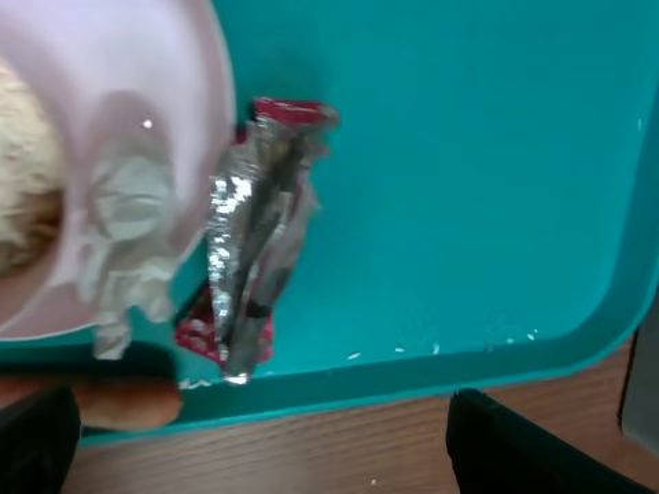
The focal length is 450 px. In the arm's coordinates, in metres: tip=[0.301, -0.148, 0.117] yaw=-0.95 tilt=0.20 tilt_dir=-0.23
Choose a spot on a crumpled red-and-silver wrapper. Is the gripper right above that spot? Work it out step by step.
Crumpled red-and-silver wrapper: at (257, 247)
Spot straight below the gripper: (228, 261)
Offset right in the picture ≈ 0.011 m
Offset up in the picture ≈ 0.008 m
Picture right, in the arm's axes = (cos(yaw), sin(yaw)) = (cos(-0.95), sin(-0.95)) = (0.582, -0.813)
Picture up, in the arm's axes = (-sin(yaw), cos(yaw)) = (0.813, 0.582)
Move = offset right · picture right + offset up · picture up = 0.011 · (0.582, -0.813) + 0.008 · (0.813, 0.582) = (0.013, -0.004) m
New position = tip + move = (0.301, -0.148) + (0.013, -0.004) = (0.314, -0.152) m
Distance to move = √(0.013² + (-0.004)²) = 0.014 m
Lined up (within 0.02 m)? 0.014 < 0.02, so yes
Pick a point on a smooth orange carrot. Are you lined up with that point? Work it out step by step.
Smooth orange carrot: at (114, 402)
Spot straight below the gripper: (228, 261)
Offset right in the picture ≈ -0.053 m
Offset up in the picture ≈ -0.071 m
Picture right, in the arm's axes = (cos(yaw), sin(yaw)) = (cos(-0.95), sin(-0.95)) = (0.582, -0.813)
Picture up, in the arm's axes = (-sin(yaw), cos(yaw)) = (0.813, 0.582)
Move = offset right · picture right + offset up · picture up = -0.053 · (0.582, -0.813) + (-0.071) · (0.813, 0.582) = (-0.089, 0.002) m
New position = tip + move = (0.301, -0.148) + (-0.089, 0.002) = (0.212, -0.146) m
Distance to move = √((-0.089)² + 0.002²) = 0.089 m
Lined up (within 0.02 m)? 0.089 ≥ 0.02, so no
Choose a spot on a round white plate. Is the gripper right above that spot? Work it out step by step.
Round white plate: at (100, 56)
Spot straight below the gripper: (228, 261)
Offset right in the picture ≈ -0.047 m
Offset up in the picture ≈ 0.078 m
Picture right, in the arm's axes = (cos(yaw), sin(yaw)) = (cos(-0.95), sin(-0.95)) = (0.582, -0.813)
Picture up, in the arm's axes = (-sin(yaw), cos(yaw)) = (0.813, 0.582)
Move = offset right · picture right + offset up · picture up = -0.047 · (0.582, -0.813) + 0.078 · (0.813, 0.582) = (0.036, 0.084) m
New position = tip + move = (0.301, -0.148) + (0.036, 0.084) = (0.337, -0.064) m
Distance to move = √(0.036² + 0.084²) = 0.091 m
Lined up (within 0.02 m)? 0.091 ≥ 0.02, so no
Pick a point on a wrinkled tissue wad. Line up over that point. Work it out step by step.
Wrinkled tissue wad: at (129, 233)
Spot straight below the gripper: (228, 261)
Offset right in the picture ≈ -0.037 m
Offset up in the picture ≈ 0.014 m
Picture right, in the arm's axes = (cos(yaw), sin(yaw)) = (cos(-0.95), sin(-0.95)) = (0.582, -0.813)
Picture up, in the arm's axes = (-sin(yaw), cos(yaw)) = (0.813, 0.582)
Move = offset right · picture right + offset up · picture up = -0.037 · (0.582, -0.813) + 0.014 · (0.813, 0.582) = (-0.010, 0.038) m
New position = tip + move = (0.301, -0.148) + (-0.010, 0.038) = (0.291, -0.110) m
Distance to move = √((-0.010)² + 0.038²) = 0.039 m
Lined up to begin with (within 0.02 m)? 0.039 ≥ 0.02, so no
